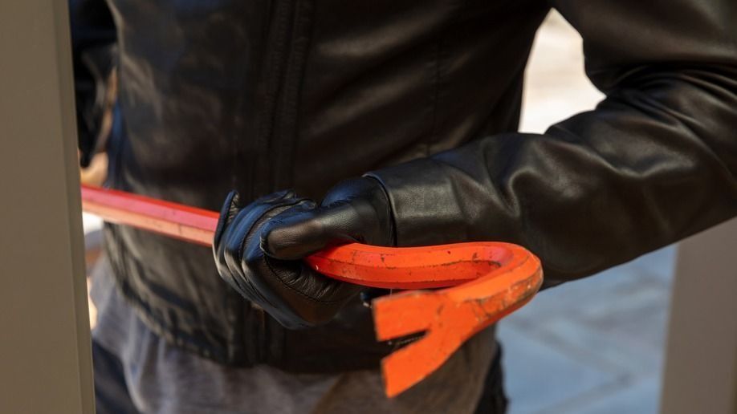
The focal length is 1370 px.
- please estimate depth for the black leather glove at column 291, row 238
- about 94.9 centimeters
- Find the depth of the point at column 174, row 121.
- about 125.2 centimeters
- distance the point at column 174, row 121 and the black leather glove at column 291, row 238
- about 34.3 centimeters
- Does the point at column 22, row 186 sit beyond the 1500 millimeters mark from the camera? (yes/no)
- no
